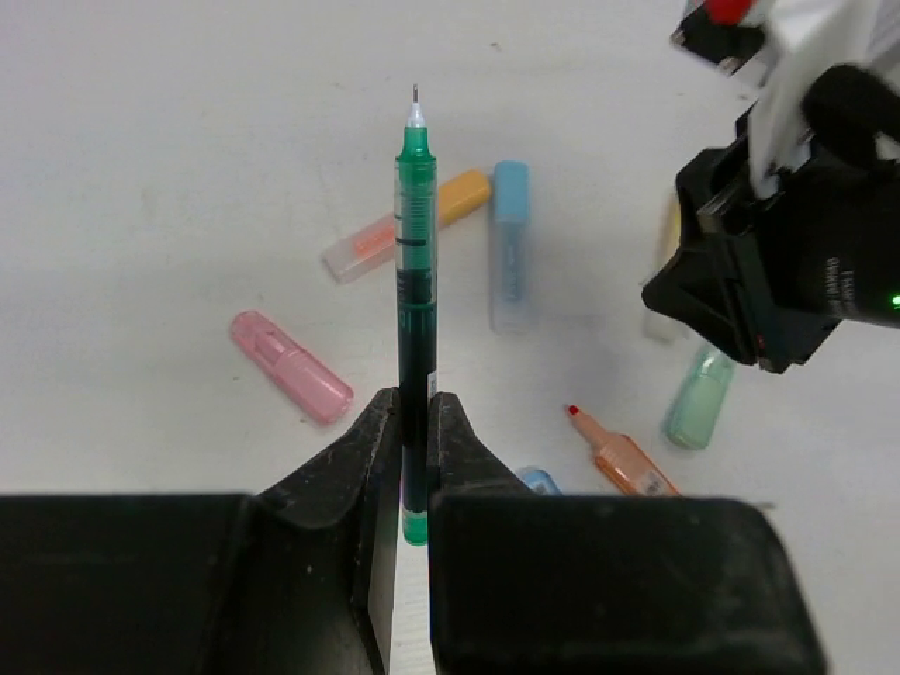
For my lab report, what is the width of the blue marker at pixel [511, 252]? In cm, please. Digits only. 2.5
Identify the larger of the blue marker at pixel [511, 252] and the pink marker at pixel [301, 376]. blue marker
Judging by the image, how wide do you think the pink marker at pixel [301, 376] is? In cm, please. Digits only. 2.5
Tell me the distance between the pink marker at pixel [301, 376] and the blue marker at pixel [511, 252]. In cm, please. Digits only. 15.4
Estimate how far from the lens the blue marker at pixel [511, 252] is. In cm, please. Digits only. 35.9
